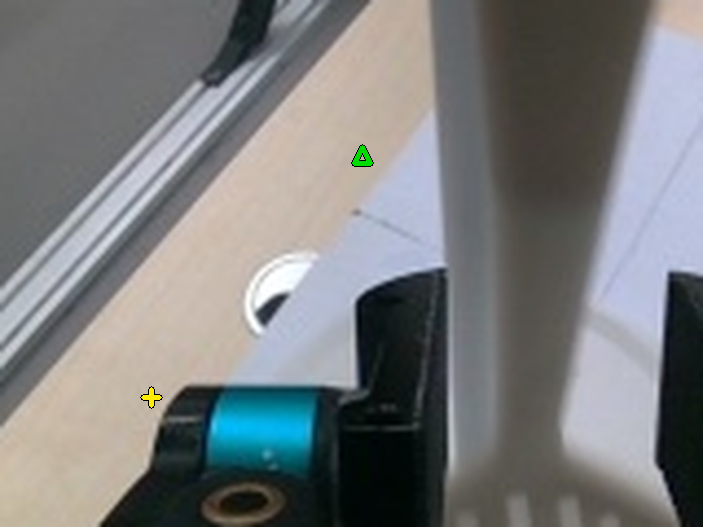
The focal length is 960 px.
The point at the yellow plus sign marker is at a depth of 0.4 metres.
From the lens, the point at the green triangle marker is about 0.5 metres away.
